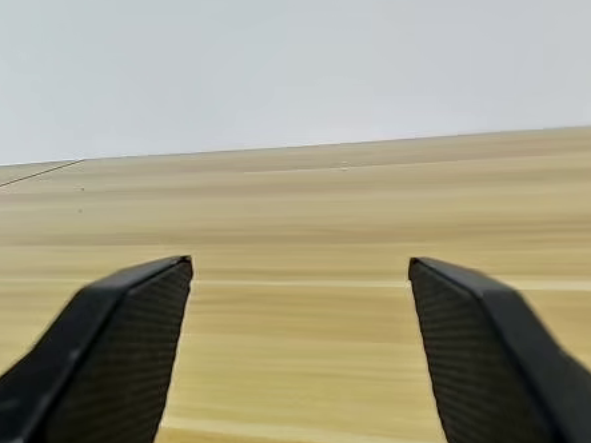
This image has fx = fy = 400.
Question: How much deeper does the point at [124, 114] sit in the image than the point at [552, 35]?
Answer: 138mm more distance.

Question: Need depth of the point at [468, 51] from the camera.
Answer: That's 482mm.

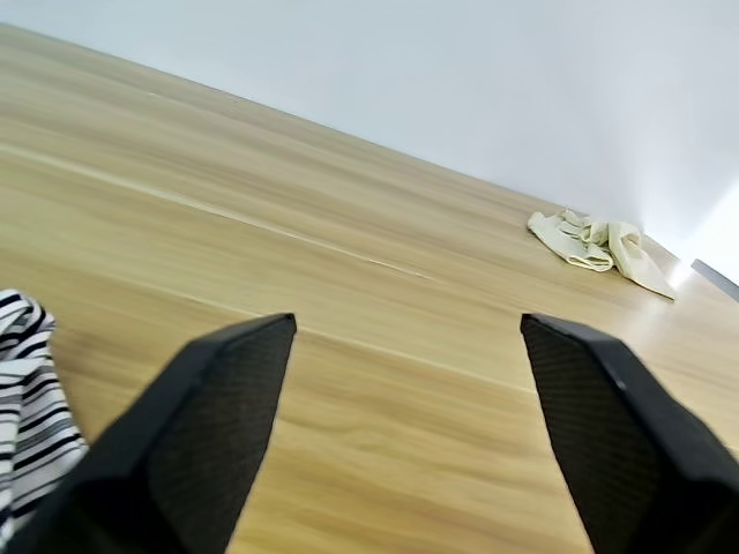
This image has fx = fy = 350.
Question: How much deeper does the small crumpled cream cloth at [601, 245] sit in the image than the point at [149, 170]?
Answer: 209mm more distance.

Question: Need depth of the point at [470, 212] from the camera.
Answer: That's 534mm.

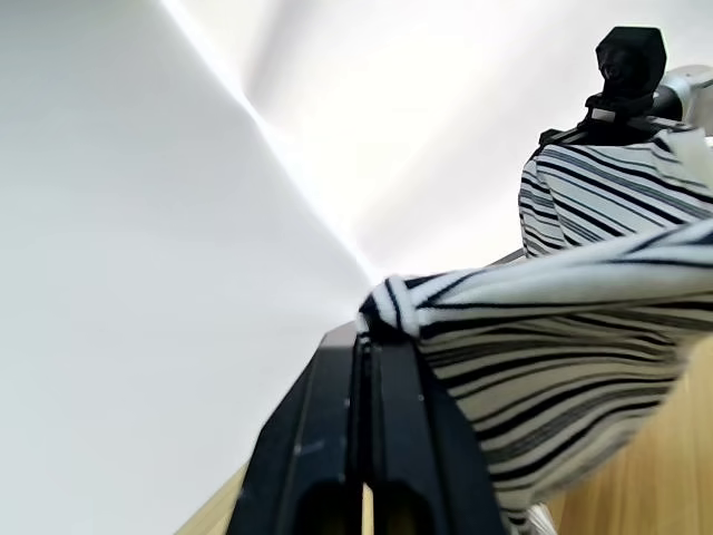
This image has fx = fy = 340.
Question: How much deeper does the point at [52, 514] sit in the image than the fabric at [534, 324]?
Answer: 444mm more distance.

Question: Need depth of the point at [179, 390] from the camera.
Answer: That's 708mm.

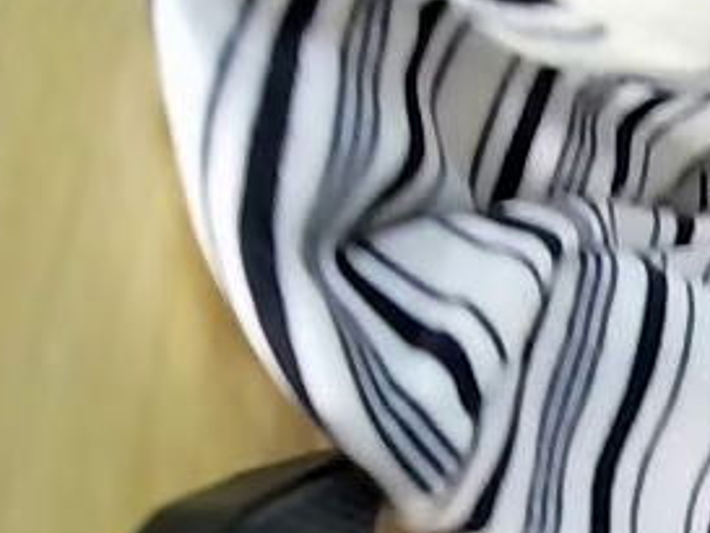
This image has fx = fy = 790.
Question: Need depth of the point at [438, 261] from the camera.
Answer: That's 106mm.

